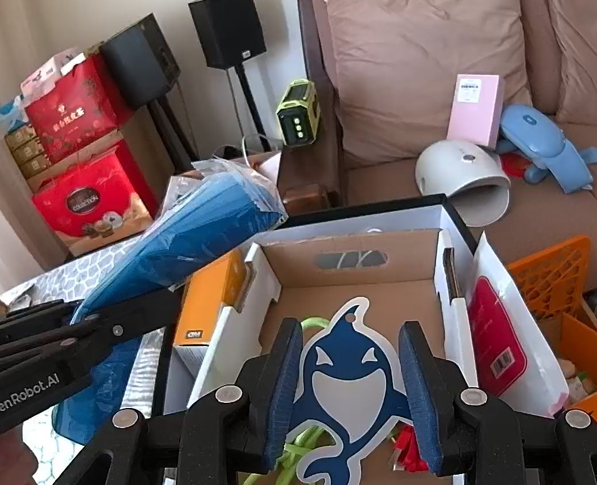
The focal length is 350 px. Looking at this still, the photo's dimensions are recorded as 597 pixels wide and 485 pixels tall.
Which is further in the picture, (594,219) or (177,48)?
(177,48)

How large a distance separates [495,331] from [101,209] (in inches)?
36.62

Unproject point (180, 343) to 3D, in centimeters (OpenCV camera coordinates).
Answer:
(-9.9, 8.2, 27.2)

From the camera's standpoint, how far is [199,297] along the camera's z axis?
31.3cm

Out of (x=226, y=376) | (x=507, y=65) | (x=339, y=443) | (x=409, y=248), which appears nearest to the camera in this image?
(x=339, y=443)

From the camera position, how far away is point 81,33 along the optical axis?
36.12 inches

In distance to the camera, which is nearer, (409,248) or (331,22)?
(409,248)

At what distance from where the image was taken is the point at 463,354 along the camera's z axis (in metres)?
0.192

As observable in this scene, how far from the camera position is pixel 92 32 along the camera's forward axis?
3.031ft

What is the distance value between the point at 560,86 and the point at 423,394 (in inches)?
43.86

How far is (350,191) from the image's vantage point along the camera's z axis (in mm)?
776

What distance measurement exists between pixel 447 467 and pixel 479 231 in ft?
2.075

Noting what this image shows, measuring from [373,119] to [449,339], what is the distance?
66.7 centimetres

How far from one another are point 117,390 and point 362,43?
851 millimetres

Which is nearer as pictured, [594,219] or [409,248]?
[409,248]

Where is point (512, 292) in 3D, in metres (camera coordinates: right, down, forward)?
(0.157, 0.038, 0.227)

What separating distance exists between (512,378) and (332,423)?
0.595 ft

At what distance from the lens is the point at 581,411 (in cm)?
5.7

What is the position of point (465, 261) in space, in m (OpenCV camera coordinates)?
(0.150, 0.018, 0.294)

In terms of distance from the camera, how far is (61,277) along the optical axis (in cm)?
52.7

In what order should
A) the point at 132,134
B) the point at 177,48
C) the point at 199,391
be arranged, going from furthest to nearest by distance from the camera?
the point at 177,48 → the point at 132,134 → the point at 199,391

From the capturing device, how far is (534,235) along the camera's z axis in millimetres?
565

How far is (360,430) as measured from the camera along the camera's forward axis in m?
0.099
